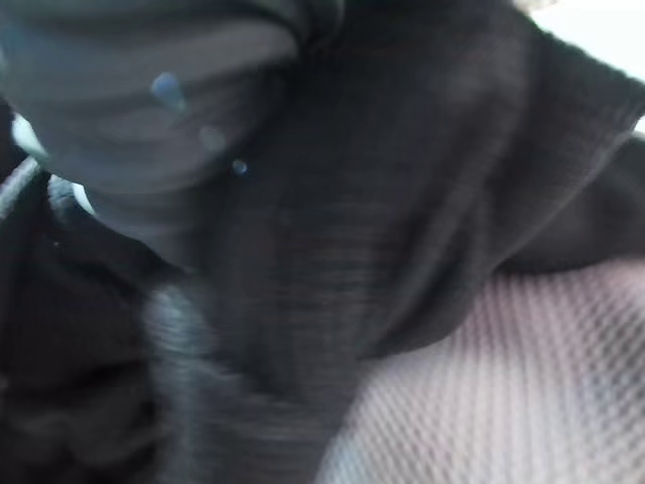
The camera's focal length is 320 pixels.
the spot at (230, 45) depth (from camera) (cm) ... 5.5
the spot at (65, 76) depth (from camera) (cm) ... 5.1
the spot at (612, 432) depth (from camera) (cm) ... 7.9
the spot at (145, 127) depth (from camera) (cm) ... 6.0
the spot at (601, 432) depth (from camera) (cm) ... 7.9
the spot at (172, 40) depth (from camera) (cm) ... 5.4
